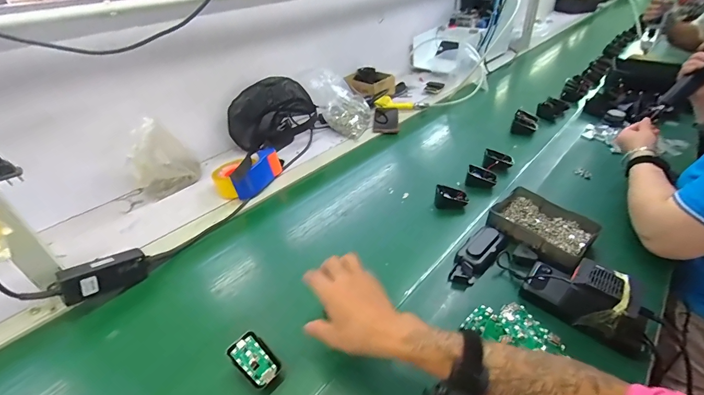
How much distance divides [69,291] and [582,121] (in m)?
1.316

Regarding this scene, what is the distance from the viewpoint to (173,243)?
66.6 centimetres

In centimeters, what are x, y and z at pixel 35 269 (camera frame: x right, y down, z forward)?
(-46.9, 10.7, 49.6)

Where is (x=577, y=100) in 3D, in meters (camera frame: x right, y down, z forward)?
(0.767, -0.328, 1.118)

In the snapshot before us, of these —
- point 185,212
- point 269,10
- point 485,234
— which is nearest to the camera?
point 485,234

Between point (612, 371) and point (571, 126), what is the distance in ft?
2.482

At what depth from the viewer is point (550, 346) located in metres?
0.441

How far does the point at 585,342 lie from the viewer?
1.522 ft

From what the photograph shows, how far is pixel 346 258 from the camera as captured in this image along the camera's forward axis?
45.2 cm

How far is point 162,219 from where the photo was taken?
72.7 centimetres

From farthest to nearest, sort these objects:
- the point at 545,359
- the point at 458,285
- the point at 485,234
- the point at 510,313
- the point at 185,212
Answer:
the point at 185,212
the point at 485,234
the point at 458,285
the point at 510,313
the point at 545,359

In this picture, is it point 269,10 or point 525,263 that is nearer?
point 525,263

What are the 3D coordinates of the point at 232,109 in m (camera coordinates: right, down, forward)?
(-0.313, -0.231, 0.873)

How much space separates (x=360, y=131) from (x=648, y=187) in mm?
678

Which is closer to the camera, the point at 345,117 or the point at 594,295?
the point at 594,295

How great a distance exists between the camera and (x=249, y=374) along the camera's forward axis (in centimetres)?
42.1

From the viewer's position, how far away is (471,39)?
1.446m

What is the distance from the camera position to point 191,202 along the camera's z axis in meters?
0.769

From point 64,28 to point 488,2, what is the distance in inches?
59.31

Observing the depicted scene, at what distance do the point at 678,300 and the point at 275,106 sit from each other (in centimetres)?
101.2

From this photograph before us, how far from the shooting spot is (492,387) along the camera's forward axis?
332 millimetres

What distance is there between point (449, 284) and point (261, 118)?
2.318 ft
